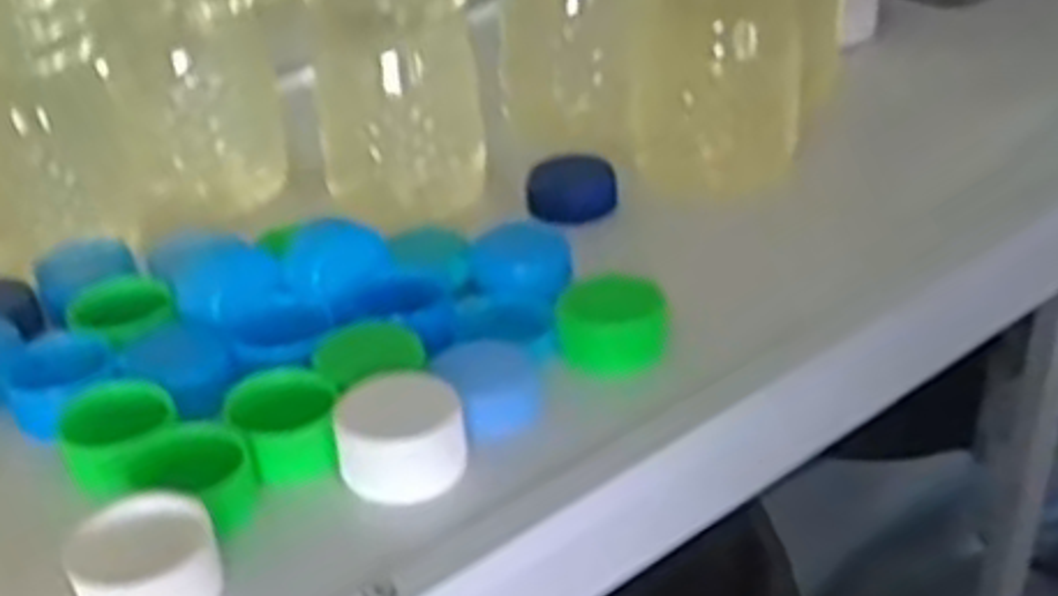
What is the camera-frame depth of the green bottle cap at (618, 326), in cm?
40.0
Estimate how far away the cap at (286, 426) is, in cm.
37.0
